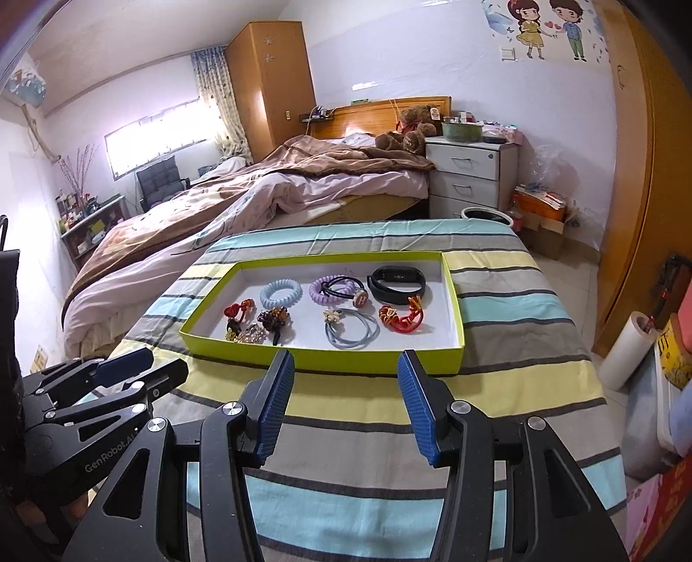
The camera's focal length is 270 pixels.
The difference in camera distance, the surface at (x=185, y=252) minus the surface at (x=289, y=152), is -126.3 cm.
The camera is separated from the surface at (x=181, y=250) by 66.0 cm.
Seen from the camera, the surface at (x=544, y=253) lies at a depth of 114.4 cm.
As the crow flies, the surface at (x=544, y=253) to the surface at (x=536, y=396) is 138.7 cm.
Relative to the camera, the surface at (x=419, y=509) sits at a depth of 11.8 cm.
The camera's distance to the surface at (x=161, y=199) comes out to 203.4 cm.
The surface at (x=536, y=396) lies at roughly 16.1 cm from the camera.
